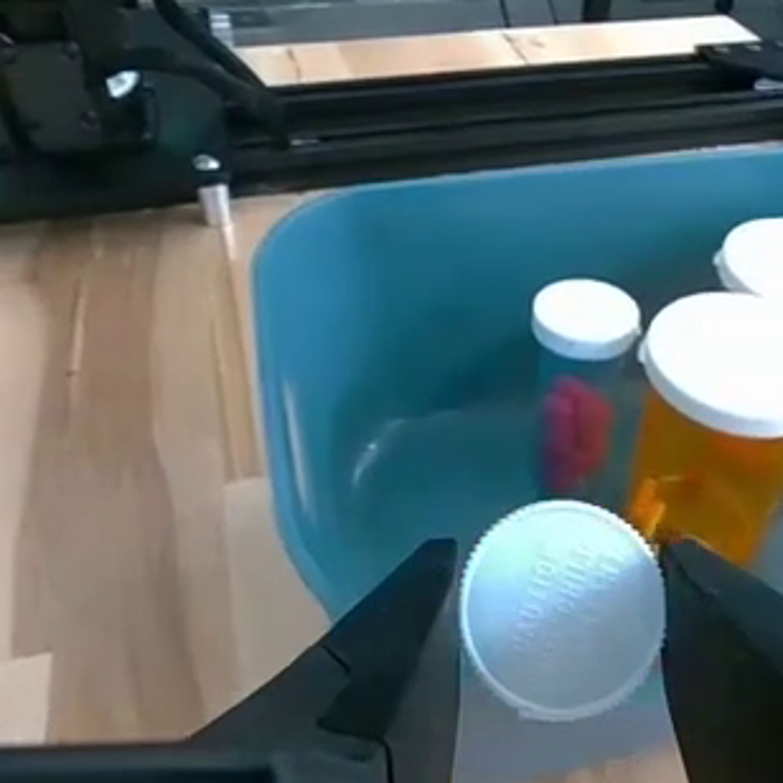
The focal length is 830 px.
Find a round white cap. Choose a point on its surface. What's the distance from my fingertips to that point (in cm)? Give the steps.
Where the fingertips would meet: at (572, 574), depth ≈ 10.9 cm
Round white cap: at (560, 575), depth ≈ 10.2 cm
Ahead = object depth - fingertip depth = 10.2 - 10.9 = -0.7 cm
Right of the fingertips ≈ -0.2 cm
Down from the fingertips ≈ -0.1 cm
Distance = √(ahead² + right² + down²) = √((-0.7)² + (-0.2)² + (-0.1)²) = 0.7 cm
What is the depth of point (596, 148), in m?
0.406
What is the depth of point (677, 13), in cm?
294.1
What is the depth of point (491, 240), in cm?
23.8
